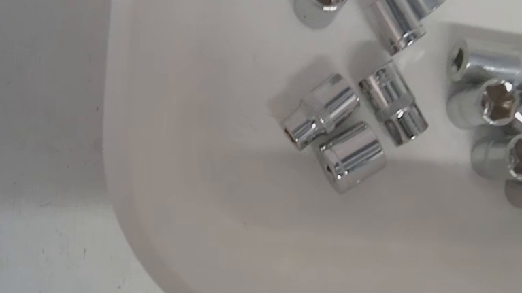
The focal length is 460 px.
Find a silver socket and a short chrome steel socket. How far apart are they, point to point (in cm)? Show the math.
Silver socket: pixel (329, 104), depth: about 18.2 cm
Short chrome steel socket: pixel (384, 87), depth: about 18.5 cm
Gap in the image plane: about 2.3 cm
Depth gap = 18.5 - 18.2 = 0.3 cm
Total distance = sqrt(gap in the image plane^2 + depth gap^2) = sqrt(2.3^2 + 0.3^2) = 2.3 cm
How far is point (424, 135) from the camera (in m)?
0.196
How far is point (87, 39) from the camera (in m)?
0.179
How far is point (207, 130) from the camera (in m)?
0.182
